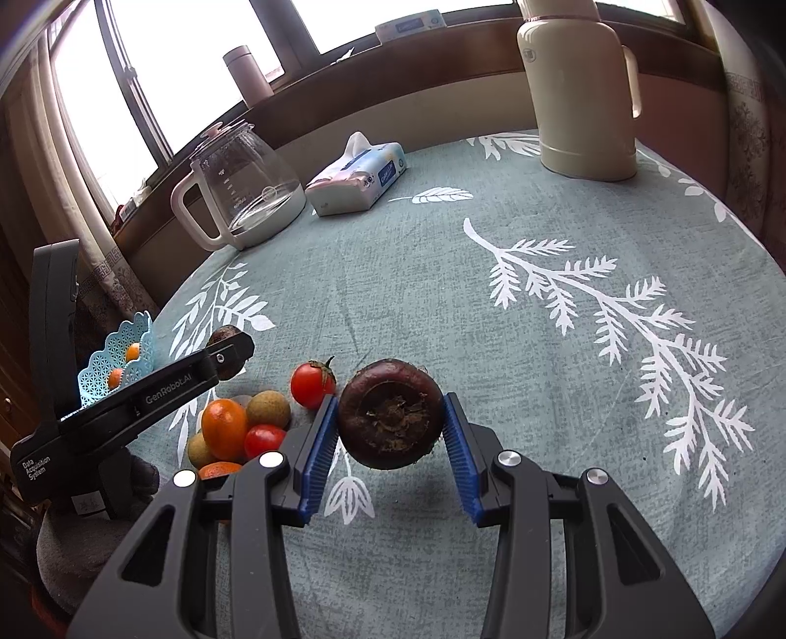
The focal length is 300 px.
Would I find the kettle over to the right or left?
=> Left
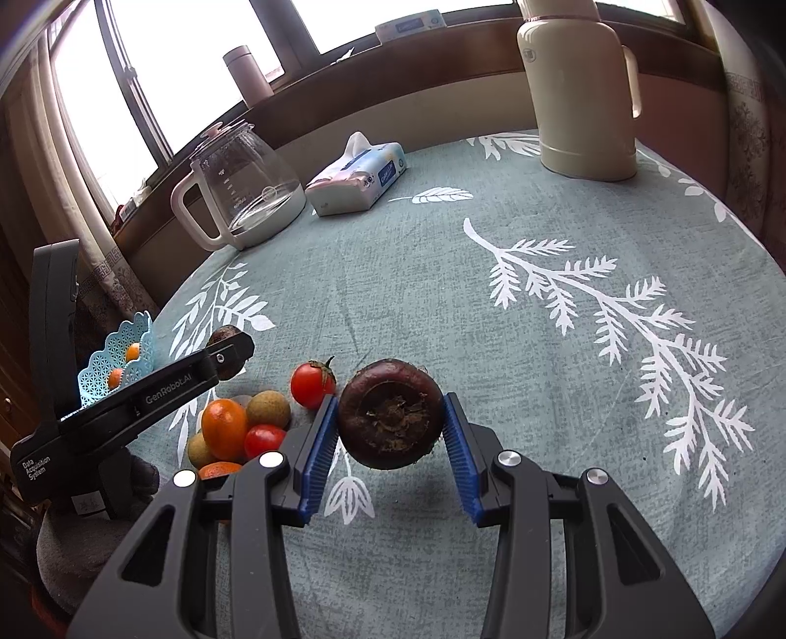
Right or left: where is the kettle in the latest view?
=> Left
